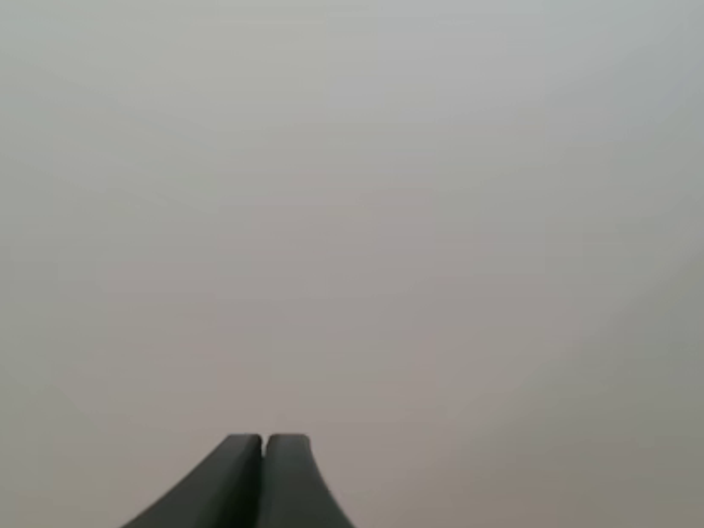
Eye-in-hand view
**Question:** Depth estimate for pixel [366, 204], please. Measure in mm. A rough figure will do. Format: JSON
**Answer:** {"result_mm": 469}

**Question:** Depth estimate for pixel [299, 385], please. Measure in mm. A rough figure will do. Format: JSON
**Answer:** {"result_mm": 477}

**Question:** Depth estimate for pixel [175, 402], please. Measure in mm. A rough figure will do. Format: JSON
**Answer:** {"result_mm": 476}

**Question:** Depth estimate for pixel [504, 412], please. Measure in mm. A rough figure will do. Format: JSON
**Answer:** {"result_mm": 482}

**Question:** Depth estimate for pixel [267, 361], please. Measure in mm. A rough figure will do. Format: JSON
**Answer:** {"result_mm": 475}

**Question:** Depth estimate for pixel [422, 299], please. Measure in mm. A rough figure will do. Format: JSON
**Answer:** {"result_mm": 475}

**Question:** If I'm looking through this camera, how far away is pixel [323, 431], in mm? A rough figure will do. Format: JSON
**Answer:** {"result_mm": 480}

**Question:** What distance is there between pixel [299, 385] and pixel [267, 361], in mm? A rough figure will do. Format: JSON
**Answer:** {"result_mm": 29}

